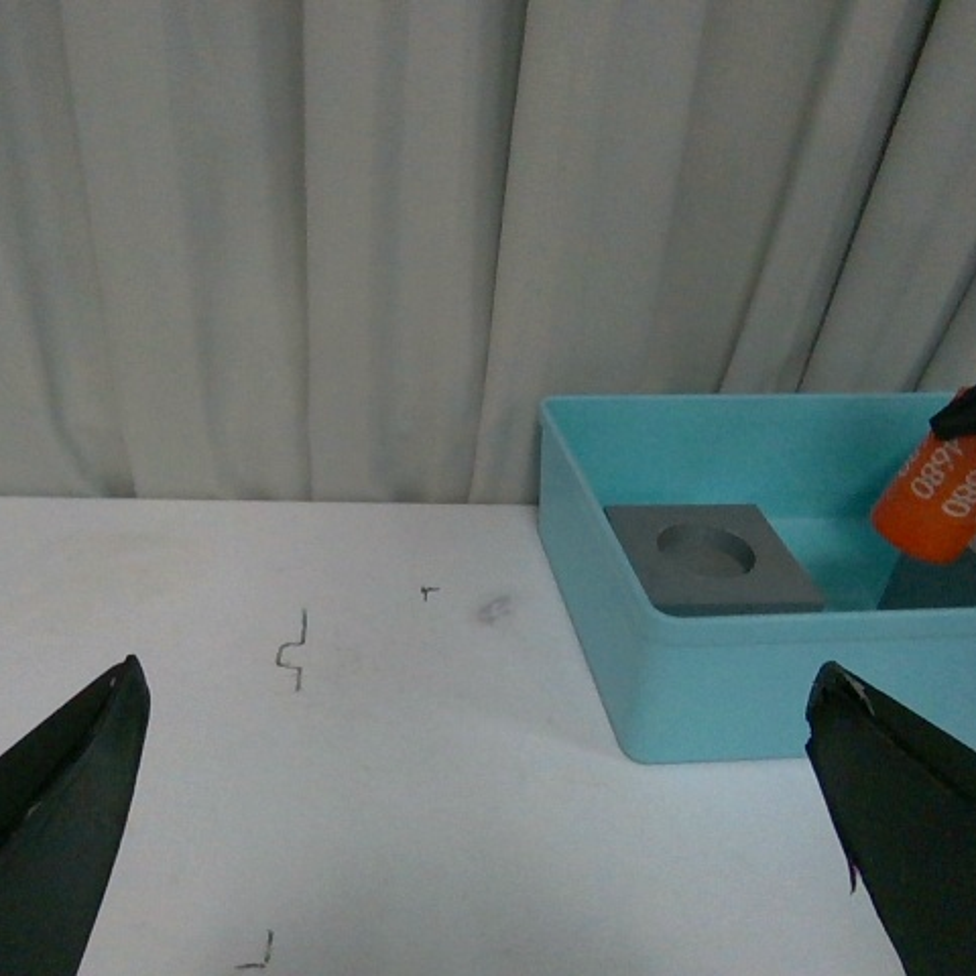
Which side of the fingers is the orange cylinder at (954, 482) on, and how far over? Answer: 25.8 cm right
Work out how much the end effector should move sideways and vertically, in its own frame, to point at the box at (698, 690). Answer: 13.6 cm right and 19.6 cm down
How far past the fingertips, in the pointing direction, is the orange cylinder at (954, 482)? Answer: 25.3 cm
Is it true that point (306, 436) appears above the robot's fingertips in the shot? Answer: yes
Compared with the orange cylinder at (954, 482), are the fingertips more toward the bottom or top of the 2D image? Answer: bottom
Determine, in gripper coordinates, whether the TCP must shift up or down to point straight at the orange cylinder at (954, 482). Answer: down
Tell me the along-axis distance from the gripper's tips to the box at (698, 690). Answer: 20.5 cm
